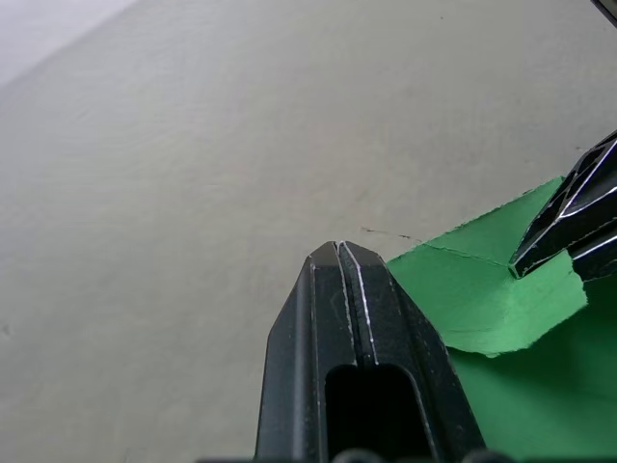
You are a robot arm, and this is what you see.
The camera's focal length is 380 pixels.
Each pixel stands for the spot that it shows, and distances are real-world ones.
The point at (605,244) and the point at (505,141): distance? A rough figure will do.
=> 6 cm
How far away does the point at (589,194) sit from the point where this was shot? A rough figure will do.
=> 9 cm
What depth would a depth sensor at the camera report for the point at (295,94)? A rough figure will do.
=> 14 cm
